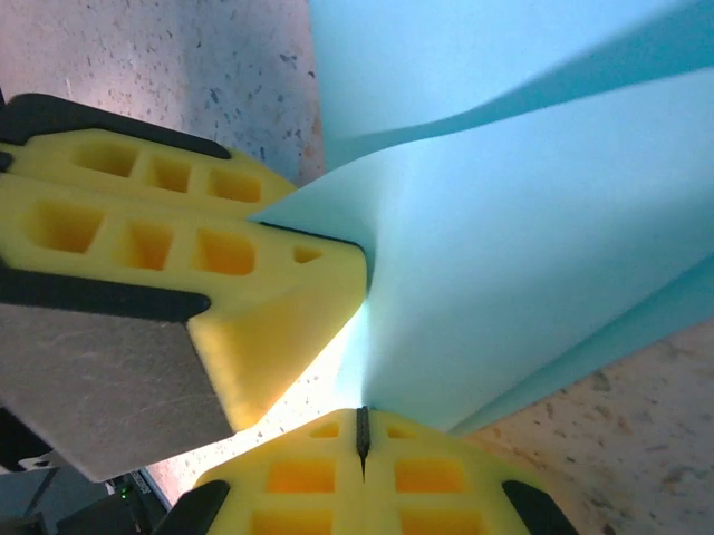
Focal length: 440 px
**What's the depth of the point at [301, 272] in this frame? Answer in a sentence.**
Its depth is about 77 millimeters.

**What's the camera's distance to the sheet located at [524, 234]? Answer in a sentence.**
It's 66 millimeters away.

**What distance separates the point at [499, 60] from the camera? Tell me briefly.**
Approximately 64 millimeters.

**Distance, the sheet located at [524, 234] to the point at [301, 272]? Answer in a sentence.**
That's roughly 37 millimeters.

**Estimate depth: the point at [488, 79]. Tell me briefly.**
Depth: 66 millimeters.

